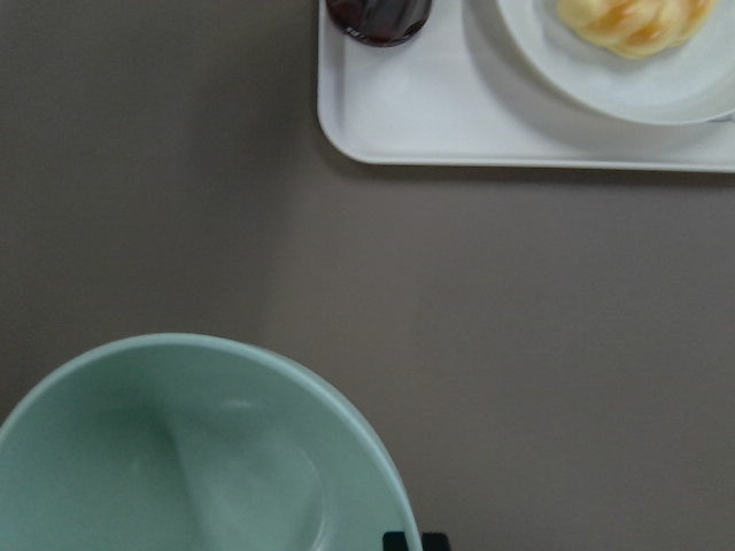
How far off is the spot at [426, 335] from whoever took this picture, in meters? 0.326 m
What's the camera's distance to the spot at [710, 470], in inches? 12.8 in
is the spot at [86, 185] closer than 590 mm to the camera yes
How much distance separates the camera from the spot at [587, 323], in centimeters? 33.1 cm
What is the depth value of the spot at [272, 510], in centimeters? 19.1 cm
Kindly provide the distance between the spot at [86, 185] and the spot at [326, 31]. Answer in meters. 0.178 m
